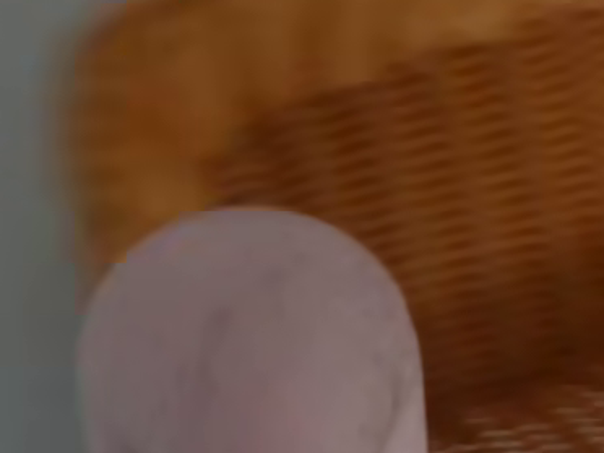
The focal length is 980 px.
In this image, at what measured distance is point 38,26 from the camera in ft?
0.965

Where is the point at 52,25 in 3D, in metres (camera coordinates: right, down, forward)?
(-0.074, -0.060, 0.295)

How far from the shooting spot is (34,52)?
0.295 metres

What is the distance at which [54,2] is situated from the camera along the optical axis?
29.4cm

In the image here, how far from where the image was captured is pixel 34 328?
0.306m

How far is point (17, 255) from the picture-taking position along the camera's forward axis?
302mm

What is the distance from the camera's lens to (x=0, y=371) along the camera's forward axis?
12.02 inches

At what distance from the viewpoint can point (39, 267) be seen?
30.4 centimetres

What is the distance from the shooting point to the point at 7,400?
0.307 metres

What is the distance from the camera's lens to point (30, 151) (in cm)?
29.8
